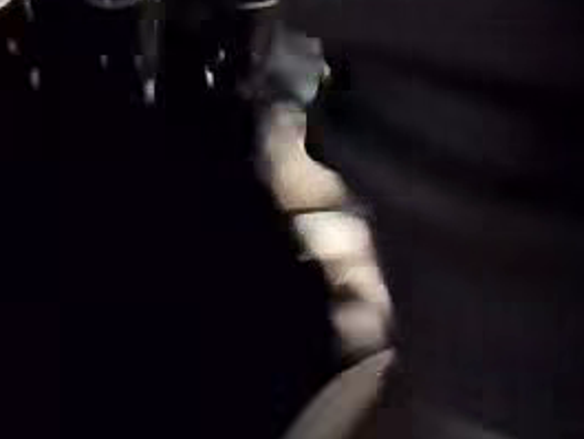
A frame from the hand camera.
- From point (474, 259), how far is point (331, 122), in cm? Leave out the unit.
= 1.8
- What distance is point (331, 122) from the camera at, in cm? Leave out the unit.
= 6.7
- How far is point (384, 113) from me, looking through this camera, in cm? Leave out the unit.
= 6.4
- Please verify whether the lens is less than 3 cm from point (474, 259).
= no
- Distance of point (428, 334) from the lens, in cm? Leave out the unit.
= 7.4
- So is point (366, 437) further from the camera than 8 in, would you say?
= no
